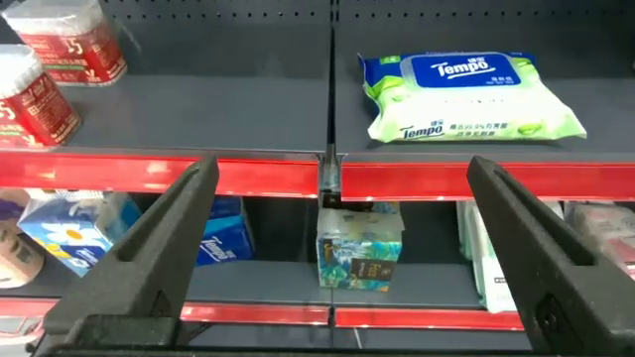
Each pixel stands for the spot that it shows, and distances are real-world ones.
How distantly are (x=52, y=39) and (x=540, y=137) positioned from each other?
52.3 cm

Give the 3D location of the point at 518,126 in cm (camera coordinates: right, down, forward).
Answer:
(18.7, -4.7, 29.7)

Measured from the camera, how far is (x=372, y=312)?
625 mm

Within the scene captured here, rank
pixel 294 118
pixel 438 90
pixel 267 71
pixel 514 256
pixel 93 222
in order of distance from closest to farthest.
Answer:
pixel 514 256 < pixel 438 90 < pixel 294 118 < pixel 267 71 < pixel 93 222

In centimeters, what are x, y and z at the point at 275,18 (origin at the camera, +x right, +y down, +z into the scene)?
(-6.4, -25.0, 50.7)

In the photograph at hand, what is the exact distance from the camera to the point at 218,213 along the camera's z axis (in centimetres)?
61.8

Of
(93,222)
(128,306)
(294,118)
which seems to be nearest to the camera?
(128,306)

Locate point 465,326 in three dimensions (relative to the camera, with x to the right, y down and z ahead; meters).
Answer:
(0.288, 0.288, 0.617)

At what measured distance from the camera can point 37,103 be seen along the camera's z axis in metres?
0.297

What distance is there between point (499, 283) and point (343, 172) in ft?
1.514

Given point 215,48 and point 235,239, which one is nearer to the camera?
point 215,48

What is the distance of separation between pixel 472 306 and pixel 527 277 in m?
0.616

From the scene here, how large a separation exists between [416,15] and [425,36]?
4.5 centimetres

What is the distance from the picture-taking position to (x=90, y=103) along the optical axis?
1.248ft

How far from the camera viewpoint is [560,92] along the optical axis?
1.227 feet

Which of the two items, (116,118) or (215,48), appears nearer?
(116,118)

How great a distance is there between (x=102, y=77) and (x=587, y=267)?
480mm

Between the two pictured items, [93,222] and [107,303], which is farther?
[93,222]

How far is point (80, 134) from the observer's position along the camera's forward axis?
34.6 centimetres

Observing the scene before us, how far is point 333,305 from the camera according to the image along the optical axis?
63.2 centimetres

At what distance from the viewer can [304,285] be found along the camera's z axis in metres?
0.661

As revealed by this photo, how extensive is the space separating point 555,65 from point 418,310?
1.520 ft

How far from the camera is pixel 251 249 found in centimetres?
69.7
